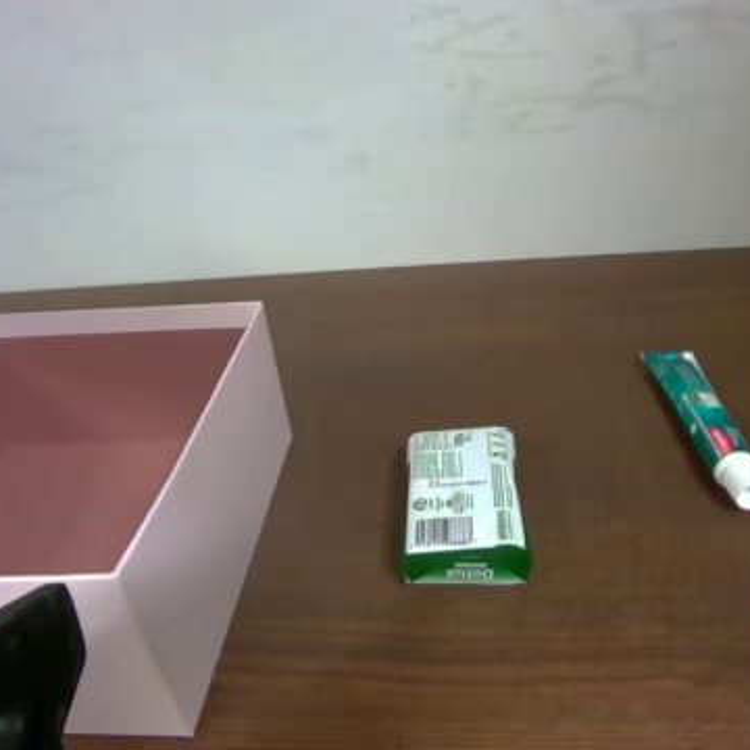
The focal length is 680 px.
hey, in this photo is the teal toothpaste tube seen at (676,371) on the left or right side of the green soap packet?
Right.
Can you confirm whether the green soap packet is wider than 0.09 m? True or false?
False.
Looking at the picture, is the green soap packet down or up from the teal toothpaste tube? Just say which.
Down.
